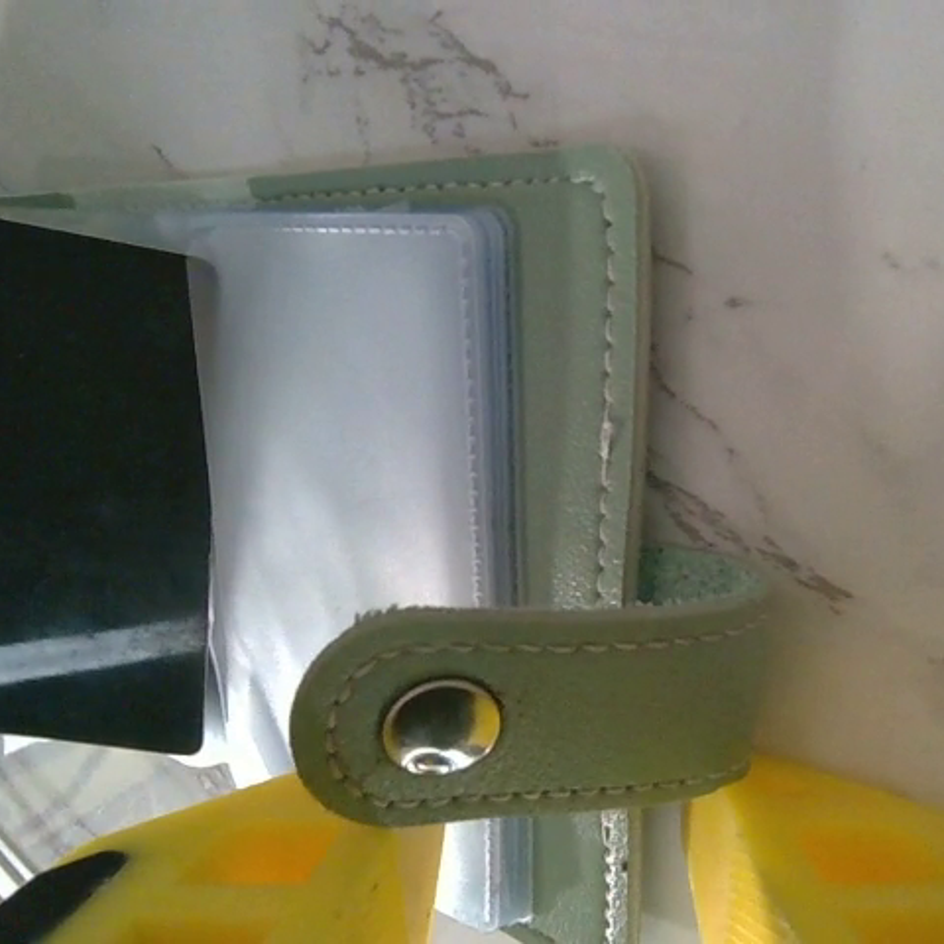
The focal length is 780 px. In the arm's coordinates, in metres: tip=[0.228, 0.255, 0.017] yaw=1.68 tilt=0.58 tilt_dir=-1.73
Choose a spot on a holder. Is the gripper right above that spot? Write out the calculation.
Holder: at (563, 394)
Going straight down, the gripper lands at: (599, 744)
Gap right in the image ≈ -0.001 m
Gap up in the image ≈ 0.046 m
Image right, in the arm's axes = (cos(yaw), sin(yaw)) = (cos(1.68), sin(1.68)) = (-0.109, 0.994)
Image up, in the arm's axes = (-sin(yaw), cos(yaw)) = (-0.994, -0.109)
Move = gap right × image right + gap up × image up = -0.001 × (-0.109, 0.994) + 0.046 × (-0.994, -0.109) = (-0.046, -0.006) m
Target = tip + move = (0.228, 0.255) + (-0.046, -0.006) = (0.182, 0.249) m
Length of the move = √((-0.046)² + (-0.006)²) = 0.046 m
Lined up (within 0.02 m)? 0.046 ≥ 0.02, so no
